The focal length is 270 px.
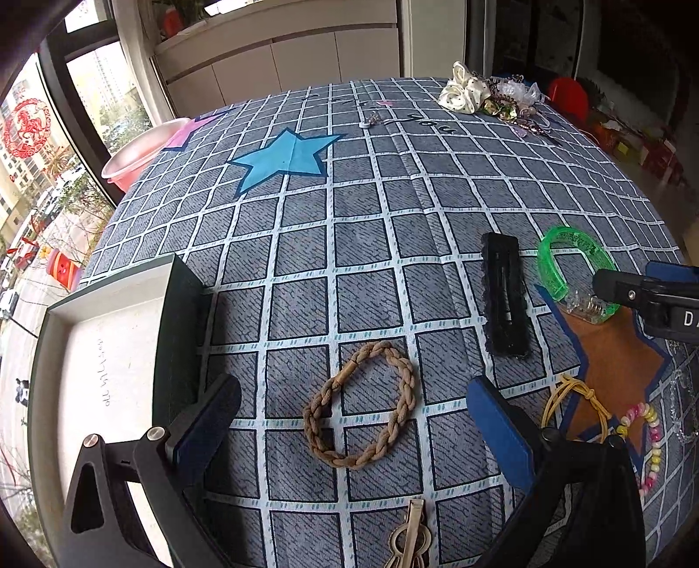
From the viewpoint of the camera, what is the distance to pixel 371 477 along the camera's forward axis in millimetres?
103

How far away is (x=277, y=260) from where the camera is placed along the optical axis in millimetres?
170

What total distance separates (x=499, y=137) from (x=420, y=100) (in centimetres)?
14.2

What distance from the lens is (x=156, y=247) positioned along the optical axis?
0.195 meters

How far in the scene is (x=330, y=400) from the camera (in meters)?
0.123

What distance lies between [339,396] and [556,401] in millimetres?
112

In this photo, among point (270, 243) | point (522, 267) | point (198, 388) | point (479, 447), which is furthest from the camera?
point (270, 243)

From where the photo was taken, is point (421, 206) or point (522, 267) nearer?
point (522, 267)

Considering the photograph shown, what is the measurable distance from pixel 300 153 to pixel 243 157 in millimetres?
73

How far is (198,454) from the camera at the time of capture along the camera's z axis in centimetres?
6.6

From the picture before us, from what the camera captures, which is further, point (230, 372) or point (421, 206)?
point (421, 206)

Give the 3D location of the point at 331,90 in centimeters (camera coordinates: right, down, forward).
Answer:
(-3.6, -35.2, 35.5)

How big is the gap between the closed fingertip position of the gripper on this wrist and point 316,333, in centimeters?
2.7

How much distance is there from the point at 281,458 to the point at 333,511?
0.036m

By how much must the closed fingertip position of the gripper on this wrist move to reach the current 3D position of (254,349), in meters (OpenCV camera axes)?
(-0.054, -0.007, 0.009)

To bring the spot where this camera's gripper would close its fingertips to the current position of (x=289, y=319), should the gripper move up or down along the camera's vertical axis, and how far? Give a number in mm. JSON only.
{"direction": "up", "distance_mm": 23}

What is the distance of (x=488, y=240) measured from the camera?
0.152 metres

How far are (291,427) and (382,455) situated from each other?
0.045 m

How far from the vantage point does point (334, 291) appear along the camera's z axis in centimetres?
15.4

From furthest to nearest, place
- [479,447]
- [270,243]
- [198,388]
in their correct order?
[270,243], [198,388], [479,447]

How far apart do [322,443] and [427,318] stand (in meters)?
0.082

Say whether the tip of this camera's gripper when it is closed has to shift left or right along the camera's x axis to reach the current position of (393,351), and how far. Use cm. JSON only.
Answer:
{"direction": "right", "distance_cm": 2.0}

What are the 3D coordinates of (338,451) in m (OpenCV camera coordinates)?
(-0.007, 0.070, 0.110)

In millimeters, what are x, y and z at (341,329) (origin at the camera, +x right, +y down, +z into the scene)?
(-6, 16, 141)

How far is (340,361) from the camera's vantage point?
132mm

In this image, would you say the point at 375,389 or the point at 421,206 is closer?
the point at 375,389

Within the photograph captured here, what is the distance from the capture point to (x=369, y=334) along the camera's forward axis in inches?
5.44
